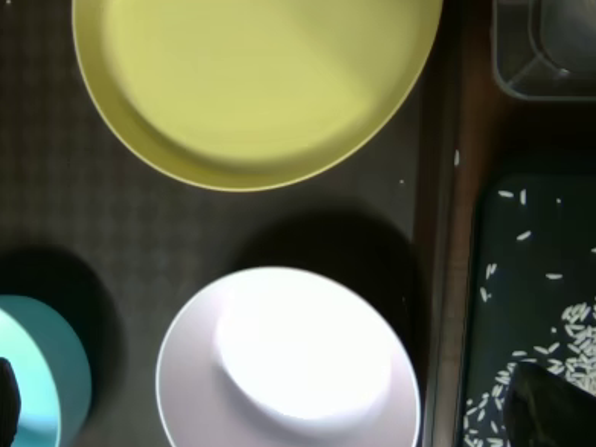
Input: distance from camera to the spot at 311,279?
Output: About 22 centimetres
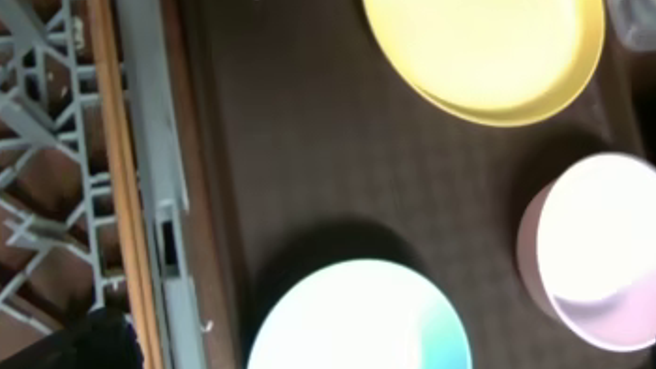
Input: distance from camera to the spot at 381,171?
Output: About 38 centimetres
